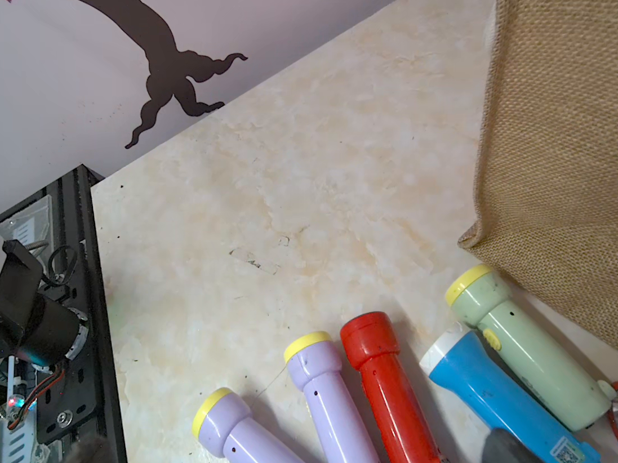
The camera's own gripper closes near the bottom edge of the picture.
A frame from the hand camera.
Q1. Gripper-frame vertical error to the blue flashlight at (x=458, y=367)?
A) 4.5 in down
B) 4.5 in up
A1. A) 4.5 in down

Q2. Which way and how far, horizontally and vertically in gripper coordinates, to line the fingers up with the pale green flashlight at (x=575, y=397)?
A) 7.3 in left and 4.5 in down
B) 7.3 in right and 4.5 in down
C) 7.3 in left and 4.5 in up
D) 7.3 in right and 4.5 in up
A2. B) 7.3 in right and 4.5 in down

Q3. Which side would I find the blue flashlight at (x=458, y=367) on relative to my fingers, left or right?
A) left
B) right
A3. B) right

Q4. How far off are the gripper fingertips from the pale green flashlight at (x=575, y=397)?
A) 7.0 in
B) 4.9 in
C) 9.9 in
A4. C) 9.9 in

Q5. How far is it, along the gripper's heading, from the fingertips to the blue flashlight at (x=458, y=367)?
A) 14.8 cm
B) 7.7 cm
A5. A) 14.8 cm

